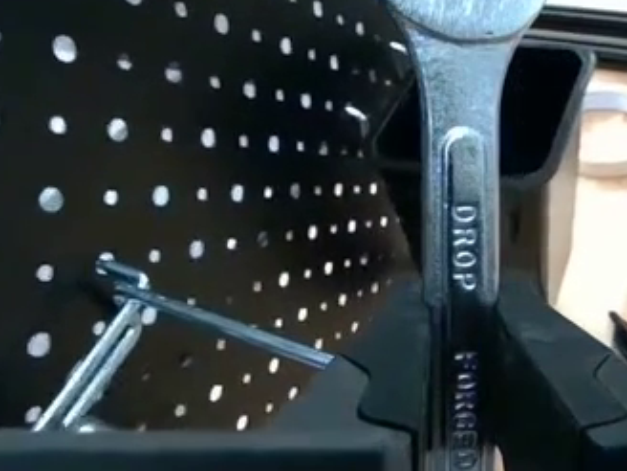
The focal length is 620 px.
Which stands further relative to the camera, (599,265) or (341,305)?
(599,265)

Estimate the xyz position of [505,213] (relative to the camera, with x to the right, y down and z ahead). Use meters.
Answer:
(0.078, -0.009, 0.243)

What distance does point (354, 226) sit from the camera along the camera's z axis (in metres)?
0.306

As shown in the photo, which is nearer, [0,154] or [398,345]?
[398,345]

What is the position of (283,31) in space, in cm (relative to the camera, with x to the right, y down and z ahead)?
(-1.1, -7.7, 23.5)

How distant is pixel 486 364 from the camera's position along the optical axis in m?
0.090

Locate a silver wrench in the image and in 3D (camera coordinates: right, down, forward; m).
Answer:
[463, 136], at (0.022, -0.015, 0.089)

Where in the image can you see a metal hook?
[211,320]

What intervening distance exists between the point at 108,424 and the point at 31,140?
85 millimetres

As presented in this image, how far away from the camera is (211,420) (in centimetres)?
23.5

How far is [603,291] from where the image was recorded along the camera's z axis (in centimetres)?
41.4

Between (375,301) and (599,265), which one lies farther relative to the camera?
(599,265)

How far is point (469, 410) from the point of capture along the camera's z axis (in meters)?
0.089

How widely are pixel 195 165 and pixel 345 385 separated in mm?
152

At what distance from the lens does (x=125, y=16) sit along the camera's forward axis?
0.577 ft

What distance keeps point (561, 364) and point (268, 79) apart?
18.4 cm

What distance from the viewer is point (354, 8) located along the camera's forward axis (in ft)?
0.884

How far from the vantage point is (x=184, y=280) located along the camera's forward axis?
21.2cm

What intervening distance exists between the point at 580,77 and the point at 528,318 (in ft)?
0.665
